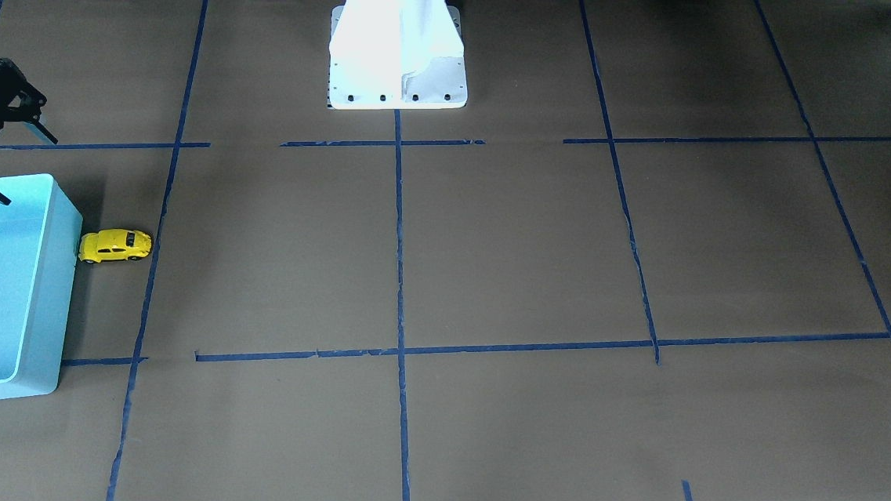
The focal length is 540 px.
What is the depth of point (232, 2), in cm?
112.3
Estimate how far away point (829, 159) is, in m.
1.020
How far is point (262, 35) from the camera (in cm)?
108.4
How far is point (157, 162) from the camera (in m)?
0.961
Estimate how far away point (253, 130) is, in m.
0.993
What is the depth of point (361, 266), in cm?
88.9
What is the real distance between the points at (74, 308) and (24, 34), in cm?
62.4
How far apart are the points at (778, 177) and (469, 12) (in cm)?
69.3
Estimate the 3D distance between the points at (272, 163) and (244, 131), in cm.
9.3
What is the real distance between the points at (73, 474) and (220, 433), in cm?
19.8
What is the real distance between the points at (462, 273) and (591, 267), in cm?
21.7
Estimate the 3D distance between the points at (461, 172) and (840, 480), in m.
0.748
